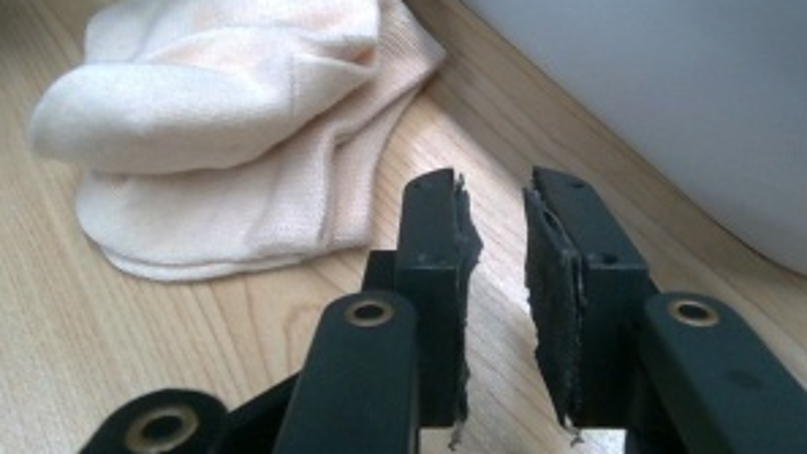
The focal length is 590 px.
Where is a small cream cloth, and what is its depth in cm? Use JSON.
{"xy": [224, 112], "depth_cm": 13.1}
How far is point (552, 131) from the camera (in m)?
0.155
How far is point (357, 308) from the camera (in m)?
0.065
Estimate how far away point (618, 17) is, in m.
0.118
